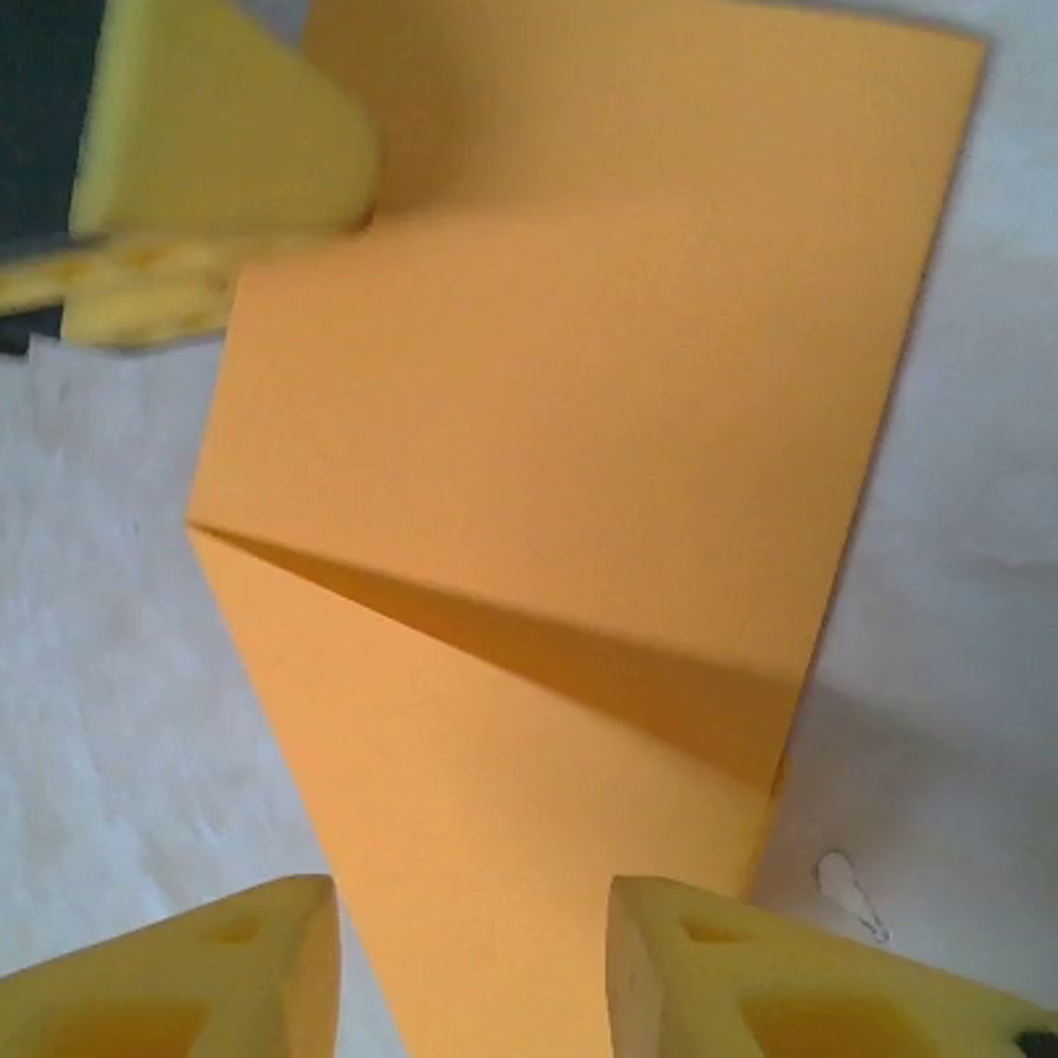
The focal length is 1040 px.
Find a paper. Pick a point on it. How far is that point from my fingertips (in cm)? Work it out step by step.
Where the fingertips would meet: at (476, 928), depth ≈ 9.3 cm
Paper: at (601, 422), depth ≈ 14.7 cm
Forward = object depth - fingertip depth = 14.7 - 9.3 = 5.4 cm
Right of the fingertips ≈ 1.8 cm
Down from the fingertips ≈ -5.2 cm
Distance = √(forward² + right² + down²) = √(5.4² + 1.8² + (-5.2)²) = 7.7 cm
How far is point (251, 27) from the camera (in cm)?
12.1
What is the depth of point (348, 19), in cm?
15.8
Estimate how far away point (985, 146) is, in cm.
13.7
